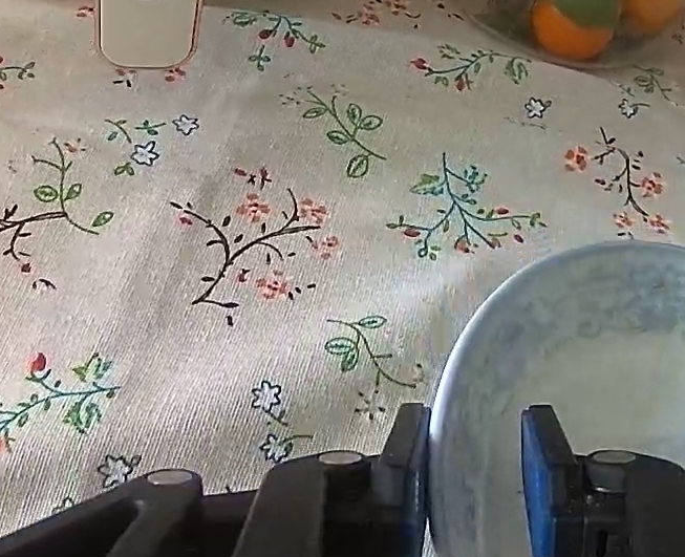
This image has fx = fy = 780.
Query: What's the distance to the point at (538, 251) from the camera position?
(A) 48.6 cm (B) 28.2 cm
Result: (B) 28.2 cm
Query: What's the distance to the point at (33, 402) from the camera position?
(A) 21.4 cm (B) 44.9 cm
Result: (A) 21.4 cm
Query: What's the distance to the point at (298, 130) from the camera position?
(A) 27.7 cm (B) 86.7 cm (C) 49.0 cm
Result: (A) 27.7 cm
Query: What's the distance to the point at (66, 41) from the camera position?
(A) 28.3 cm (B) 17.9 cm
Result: (A) 28.3 cm
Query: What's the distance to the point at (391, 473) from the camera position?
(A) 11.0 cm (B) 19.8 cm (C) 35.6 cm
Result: (A) 11.0 cm
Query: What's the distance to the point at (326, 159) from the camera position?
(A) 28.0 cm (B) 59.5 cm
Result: (A) 28.0 cm
